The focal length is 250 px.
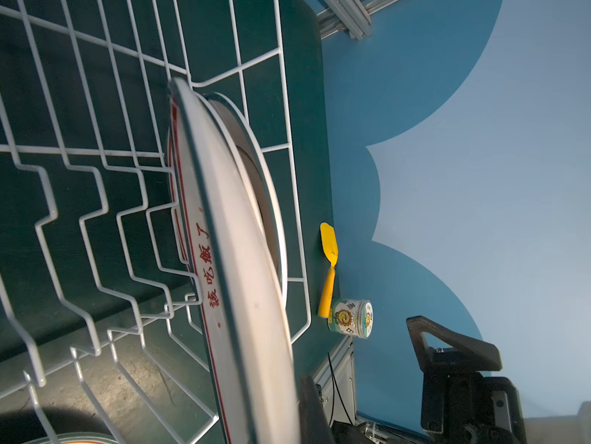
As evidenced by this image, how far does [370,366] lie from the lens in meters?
0.71

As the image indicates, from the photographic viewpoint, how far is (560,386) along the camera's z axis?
49.2cm

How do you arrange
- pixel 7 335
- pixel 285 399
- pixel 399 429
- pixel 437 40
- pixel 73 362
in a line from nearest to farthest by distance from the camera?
pixel 285 399 < pixel 7 335 < pixel 73 362 < pixel 437 40 < pixel 399 429

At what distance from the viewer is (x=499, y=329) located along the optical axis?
0.53 m

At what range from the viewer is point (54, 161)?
0.19 metres

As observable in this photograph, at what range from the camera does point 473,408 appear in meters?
0.20

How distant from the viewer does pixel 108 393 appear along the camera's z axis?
0.21 meters

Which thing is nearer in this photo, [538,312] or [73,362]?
[73,362]

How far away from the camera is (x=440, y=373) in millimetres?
222

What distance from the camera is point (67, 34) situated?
201 millimetres

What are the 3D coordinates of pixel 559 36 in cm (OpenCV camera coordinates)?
(41.7, -27.2, 44.2)

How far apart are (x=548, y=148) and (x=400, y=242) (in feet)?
0.96

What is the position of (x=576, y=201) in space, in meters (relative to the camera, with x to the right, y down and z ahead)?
(0.482, -0.030, 0.450)

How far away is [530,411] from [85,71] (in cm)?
90.8

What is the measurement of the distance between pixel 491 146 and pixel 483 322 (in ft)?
1.14

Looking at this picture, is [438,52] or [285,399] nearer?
[285,399]

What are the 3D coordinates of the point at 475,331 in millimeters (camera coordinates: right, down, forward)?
(409, 234, 558)

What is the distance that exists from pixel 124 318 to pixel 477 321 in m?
0.67

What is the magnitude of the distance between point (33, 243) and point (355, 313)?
543 millimetres

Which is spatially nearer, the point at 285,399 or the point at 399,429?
the point at 285,399

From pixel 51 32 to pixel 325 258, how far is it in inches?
20.34

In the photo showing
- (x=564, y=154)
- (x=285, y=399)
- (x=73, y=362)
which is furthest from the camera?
(x=564, y=154)

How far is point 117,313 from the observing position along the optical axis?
220mm
